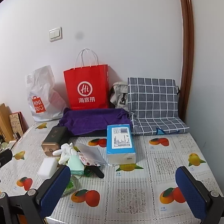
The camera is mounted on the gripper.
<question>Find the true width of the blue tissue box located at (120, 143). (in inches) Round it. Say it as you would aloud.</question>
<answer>Three inches</answer>
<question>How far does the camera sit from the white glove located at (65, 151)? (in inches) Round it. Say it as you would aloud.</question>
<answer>Fifteen inches</answer>
